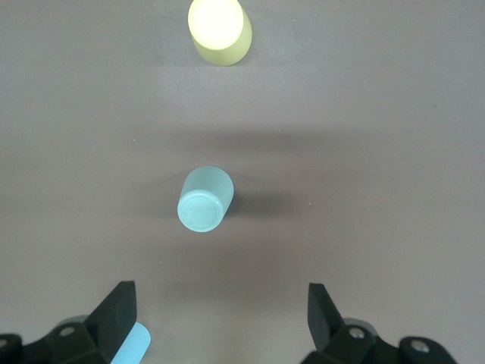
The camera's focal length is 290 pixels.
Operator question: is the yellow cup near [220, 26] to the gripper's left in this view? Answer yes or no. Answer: Yes.
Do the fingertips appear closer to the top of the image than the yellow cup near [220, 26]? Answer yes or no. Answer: No.
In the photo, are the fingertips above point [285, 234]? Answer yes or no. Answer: No.
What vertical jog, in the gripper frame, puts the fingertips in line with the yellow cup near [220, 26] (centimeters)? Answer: Up 20.2 centimeters.
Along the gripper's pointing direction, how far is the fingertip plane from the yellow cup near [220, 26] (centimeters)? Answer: Around 15.5 centimeters.
